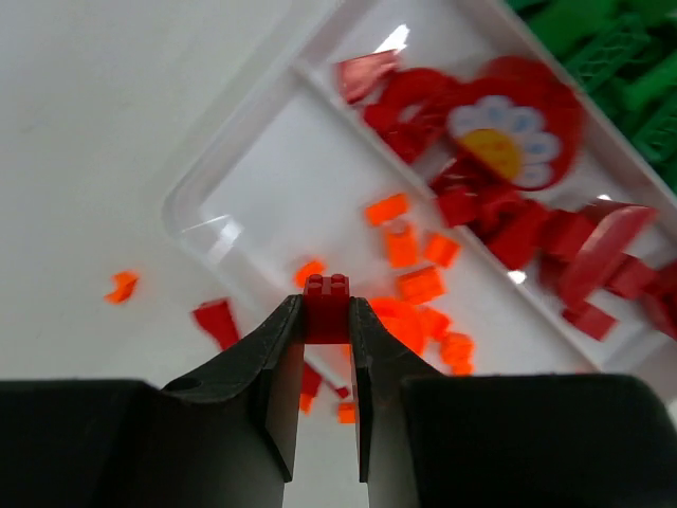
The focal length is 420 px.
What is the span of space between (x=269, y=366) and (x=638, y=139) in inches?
8.26

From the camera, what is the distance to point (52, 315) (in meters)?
0.271

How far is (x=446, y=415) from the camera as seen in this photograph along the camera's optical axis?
3.5 centimetres

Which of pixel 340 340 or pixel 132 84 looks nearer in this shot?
pixel 340 340

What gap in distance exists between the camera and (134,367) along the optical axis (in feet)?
0.903

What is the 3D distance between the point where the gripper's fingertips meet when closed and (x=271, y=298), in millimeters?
109

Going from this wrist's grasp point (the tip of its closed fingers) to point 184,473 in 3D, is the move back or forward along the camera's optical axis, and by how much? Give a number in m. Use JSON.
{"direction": "back", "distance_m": 0.096}

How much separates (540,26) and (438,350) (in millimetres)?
176

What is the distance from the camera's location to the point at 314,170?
0.772 feet

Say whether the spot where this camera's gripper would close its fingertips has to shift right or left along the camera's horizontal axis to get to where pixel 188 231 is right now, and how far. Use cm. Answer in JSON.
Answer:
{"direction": "left", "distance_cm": 8.7}

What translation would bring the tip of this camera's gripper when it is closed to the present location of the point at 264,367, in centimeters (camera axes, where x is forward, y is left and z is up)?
(-6.2, 1.0, -0.7)

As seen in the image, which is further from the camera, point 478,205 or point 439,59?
point 439,59

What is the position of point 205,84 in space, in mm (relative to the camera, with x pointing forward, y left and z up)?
(235, 78, 100)

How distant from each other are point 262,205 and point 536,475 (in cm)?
22.6

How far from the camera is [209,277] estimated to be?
258mm

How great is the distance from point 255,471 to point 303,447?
0.715 feet

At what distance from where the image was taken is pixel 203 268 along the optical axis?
258 millimetres

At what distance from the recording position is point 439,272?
24.2 centimetres

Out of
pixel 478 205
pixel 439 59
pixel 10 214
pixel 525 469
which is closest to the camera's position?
pixel 525 469

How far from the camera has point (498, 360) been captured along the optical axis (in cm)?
25.3

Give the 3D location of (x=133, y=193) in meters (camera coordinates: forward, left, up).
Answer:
(0.251, 0.127, 0.041)

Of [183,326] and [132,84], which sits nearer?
[132,84]

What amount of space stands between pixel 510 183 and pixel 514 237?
0.026 m

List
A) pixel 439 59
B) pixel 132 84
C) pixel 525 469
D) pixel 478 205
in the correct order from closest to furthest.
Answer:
pixel 525 469, pixel 478 205, pixel 439 59, pixel 132 84

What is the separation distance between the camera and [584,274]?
0.678 ft

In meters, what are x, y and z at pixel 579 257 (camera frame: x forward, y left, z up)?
(0.204, -0.118, 0.001)

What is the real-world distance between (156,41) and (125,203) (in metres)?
0.095
